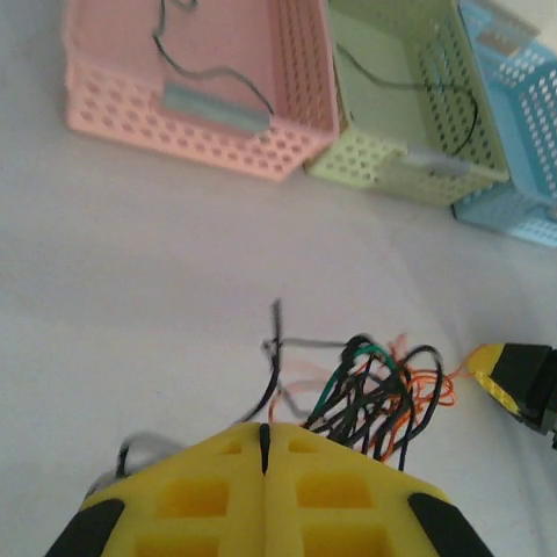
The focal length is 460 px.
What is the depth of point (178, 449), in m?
0.300
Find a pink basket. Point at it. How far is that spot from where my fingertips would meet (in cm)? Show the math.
Where the fingertips would meet: pixel (267, 447), depth ≈ 9.4 cm
Pink basket: pixel (275, 41), depth ≈ 48.4 cm
Forward = object depth - fingertip depth = 48.4 - 9.4 = 39.0 cm
Right of the fingertips ≈ 1.6 cm
Down from the fingertips ≈ -28.8 cm
Straight-line distance = √(forward² + right² + down²) = √(39.0² + 1.6² + (-28.8)²) = 48.5 cm
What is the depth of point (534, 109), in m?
0.667
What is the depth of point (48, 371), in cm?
28.3
